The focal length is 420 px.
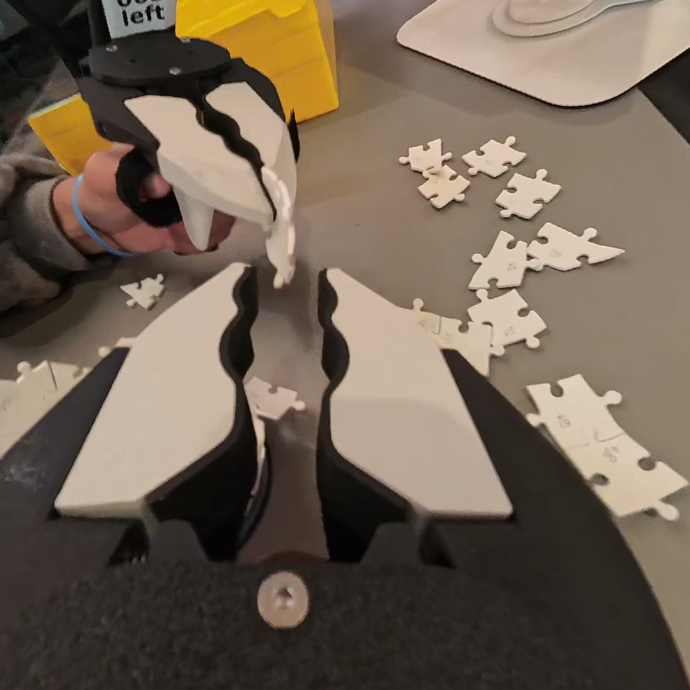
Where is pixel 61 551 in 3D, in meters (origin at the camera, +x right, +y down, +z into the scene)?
(-0.038, 0.027, 0.055)

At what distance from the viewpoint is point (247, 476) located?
0.081 m

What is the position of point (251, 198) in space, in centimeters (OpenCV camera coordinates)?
(-3.7, -5.9, 15.8)

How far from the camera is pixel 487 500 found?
2.76 inches

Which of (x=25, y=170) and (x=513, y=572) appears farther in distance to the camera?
(x=25, y=170)

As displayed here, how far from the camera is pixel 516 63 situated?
32.3cm

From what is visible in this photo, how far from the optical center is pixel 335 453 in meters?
0.073

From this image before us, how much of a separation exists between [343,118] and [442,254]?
183mm

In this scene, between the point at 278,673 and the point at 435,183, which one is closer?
the point at 278,673

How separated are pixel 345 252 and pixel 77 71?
1.081 meters

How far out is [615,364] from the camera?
212 millimetres

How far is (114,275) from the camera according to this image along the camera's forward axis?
348 mm

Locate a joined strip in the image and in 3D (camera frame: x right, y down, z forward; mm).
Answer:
(603, 446), at (104, 40, 196)

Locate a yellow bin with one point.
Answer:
(265,10)

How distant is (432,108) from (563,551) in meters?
0.346

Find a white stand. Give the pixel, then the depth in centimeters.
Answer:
(592, 21), 31.9 centimeters

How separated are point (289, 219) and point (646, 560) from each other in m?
0.179

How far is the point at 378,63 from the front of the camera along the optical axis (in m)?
0.386

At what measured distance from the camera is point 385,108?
350mm

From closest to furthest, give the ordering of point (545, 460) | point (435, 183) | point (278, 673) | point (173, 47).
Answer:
point (278, 673) < point (545, 460) < point (173, 47) < point (435, 183)
